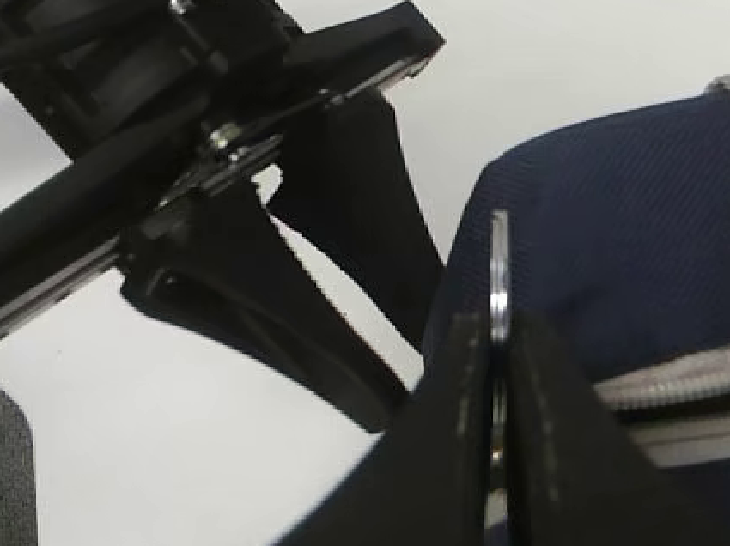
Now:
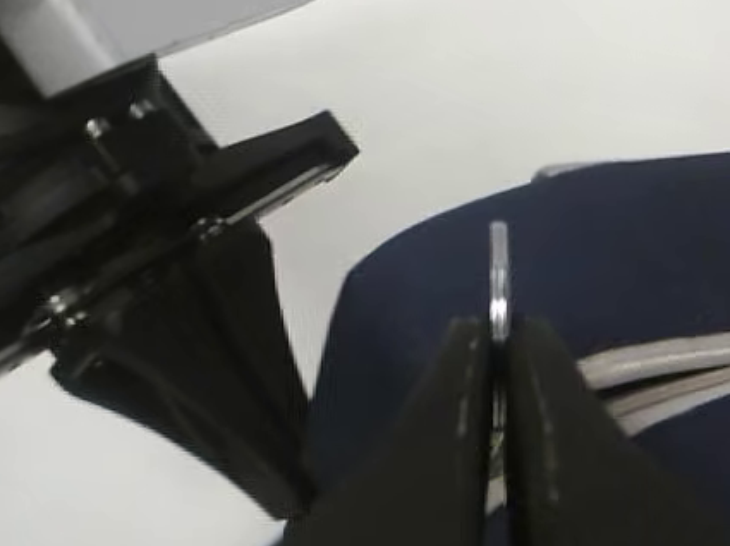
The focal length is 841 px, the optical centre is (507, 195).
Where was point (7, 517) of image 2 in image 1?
[107, 448]
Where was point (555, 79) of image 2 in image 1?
[631, 5]
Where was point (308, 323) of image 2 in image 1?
hidden
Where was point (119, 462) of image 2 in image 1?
[212, 394]
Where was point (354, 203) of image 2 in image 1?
[430, 138]
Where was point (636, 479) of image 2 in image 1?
on the gripper
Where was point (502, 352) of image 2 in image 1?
on the gripper
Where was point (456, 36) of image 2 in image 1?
out of view
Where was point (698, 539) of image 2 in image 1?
on the gripper
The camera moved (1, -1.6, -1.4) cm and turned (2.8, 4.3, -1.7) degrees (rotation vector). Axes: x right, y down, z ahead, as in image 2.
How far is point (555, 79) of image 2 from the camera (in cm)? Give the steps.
In image 1: (631, 5)
Lens distortion: small
Corrected for the turn = (631, 5) rotated by (-2.8, -4.3, 1.7) degrees = (571, 52)
Shift in y = 52 - 79 = -27 px
Pixels from centre = 52 - 195 = -143 px
Depth = (focal length * move down - pixels from centre * move ahead) / shift = (841 * (-1.6) - (-143) * (-1.4)) / (-27) = (-1345.6 - 200.2) / (-27) = -1545.8 / (-27) = 57.3 cm
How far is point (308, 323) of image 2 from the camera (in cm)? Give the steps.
In image 1: hidden, so can't triangulate
Depth by eye: about 44.3 cm
